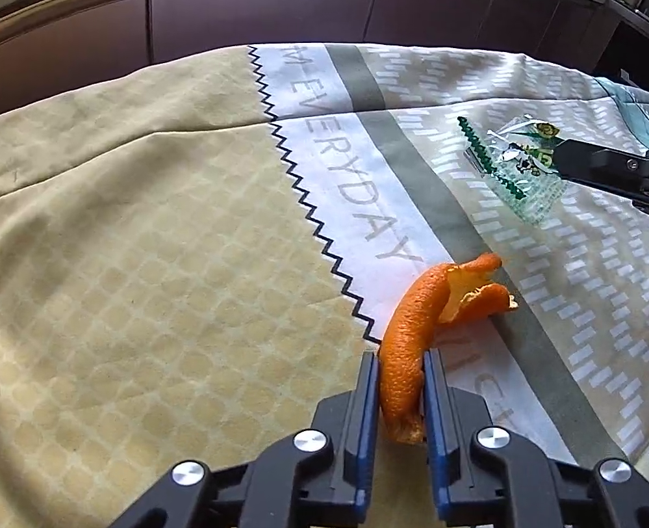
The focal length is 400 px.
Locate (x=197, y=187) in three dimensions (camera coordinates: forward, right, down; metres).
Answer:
(0.174, -0.059, -0.034)

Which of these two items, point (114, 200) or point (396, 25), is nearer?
point (114, 200)

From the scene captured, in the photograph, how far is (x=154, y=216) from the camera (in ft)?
0.529

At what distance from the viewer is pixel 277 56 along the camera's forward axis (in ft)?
0.773

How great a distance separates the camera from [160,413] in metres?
0.115

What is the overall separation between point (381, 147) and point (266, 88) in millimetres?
79

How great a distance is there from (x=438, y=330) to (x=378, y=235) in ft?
0.161

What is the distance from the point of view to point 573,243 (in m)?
0.186

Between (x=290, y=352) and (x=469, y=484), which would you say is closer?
(x=469, y=484)

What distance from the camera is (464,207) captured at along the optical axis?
0.189 m

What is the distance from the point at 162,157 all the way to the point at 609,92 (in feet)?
1.354

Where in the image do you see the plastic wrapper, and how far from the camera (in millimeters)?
(518, 166), 166 millimeters

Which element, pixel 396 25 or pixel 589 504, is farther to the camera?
pixel 396 25

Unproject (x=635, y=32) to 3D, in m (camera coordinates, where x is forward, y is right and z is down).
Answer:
(0.851, 0.982, -0.784)

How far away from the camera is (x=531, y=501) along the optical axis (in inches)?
2.15

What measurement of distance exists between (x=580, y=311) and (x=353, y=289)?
0.357 feet

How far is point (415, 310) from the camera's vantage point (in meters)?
0.127

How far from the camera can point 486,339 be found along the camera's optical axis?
0.480 ft

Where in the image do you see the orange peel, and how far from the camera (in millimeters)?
(413, 334), 121 millimeters
